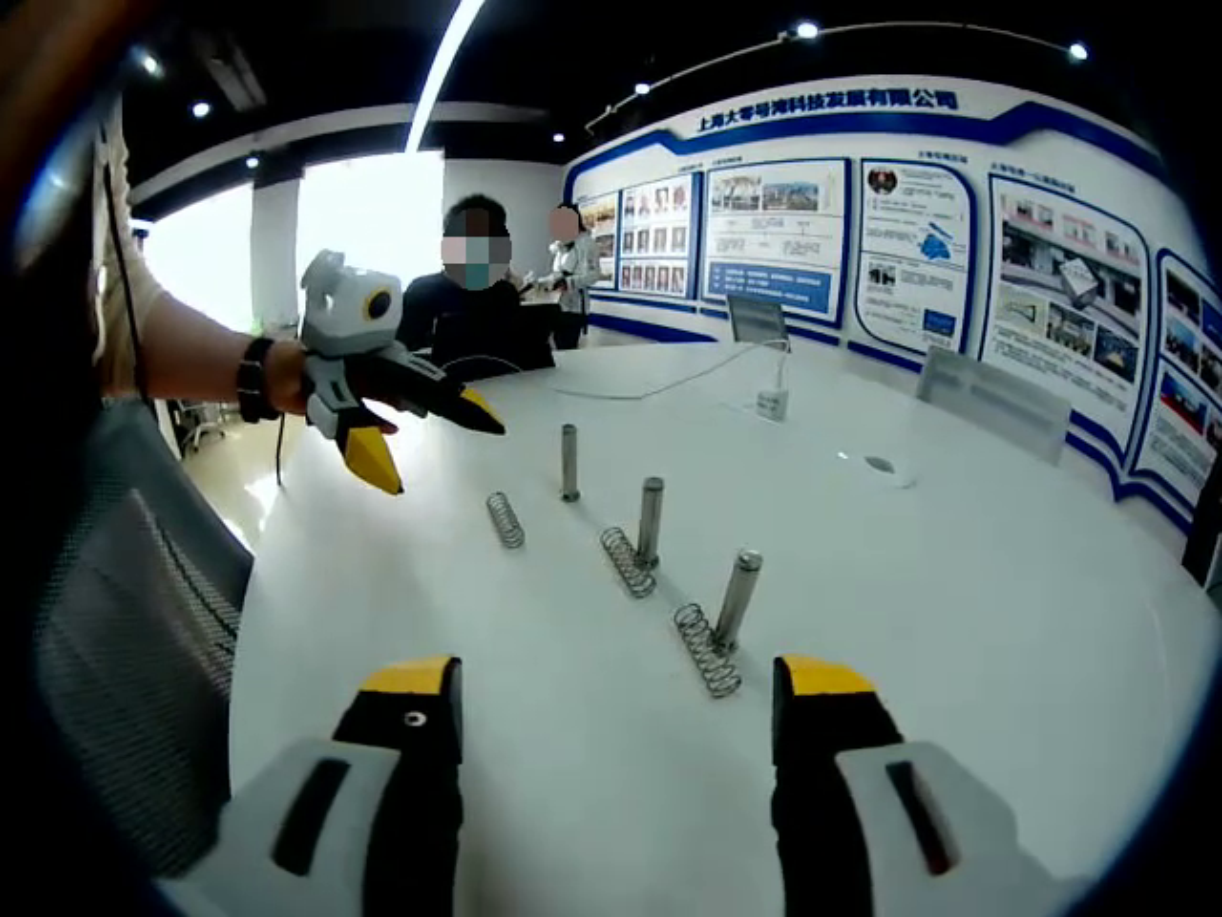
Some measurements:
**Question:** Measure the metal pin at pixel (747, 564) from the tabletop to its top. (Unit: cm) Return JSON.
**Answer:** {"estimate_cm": 5.9}

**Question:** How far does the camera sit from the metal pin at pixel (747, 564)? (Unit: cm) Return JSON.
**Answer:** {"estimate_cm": 15.9}

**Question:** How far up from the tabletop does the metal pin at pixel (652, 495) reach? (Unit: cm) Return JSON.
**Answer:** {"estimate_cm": 5.7}

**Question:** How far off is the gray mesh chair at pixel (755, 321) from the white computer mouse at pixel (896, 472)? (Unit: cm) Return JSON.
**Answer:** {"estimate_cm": 175.1}

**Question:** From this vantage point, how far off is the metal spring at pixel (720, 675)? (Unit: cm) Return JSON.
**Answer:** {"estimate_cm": 16.3}

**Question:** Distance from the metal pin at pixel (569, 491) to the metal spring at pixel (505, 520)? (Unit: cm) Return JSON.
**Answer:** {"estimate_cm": 5.8}

